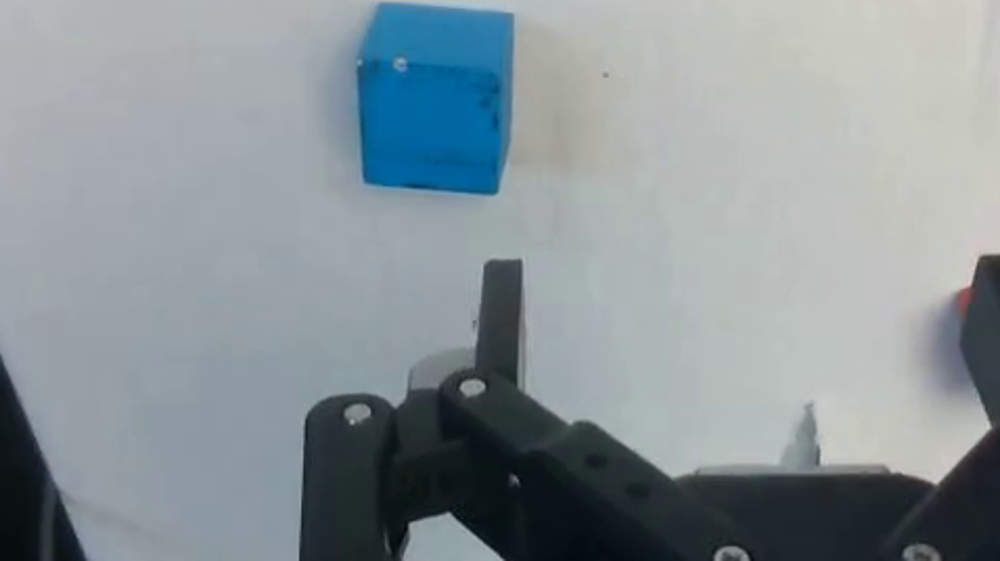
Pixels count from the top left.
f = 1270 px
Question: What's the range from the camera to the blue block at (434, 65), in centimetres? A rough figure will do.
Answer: roughly 44 cm

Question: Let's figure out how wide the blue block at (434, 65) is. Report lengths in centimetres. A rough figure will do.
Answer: roughly 5 cm

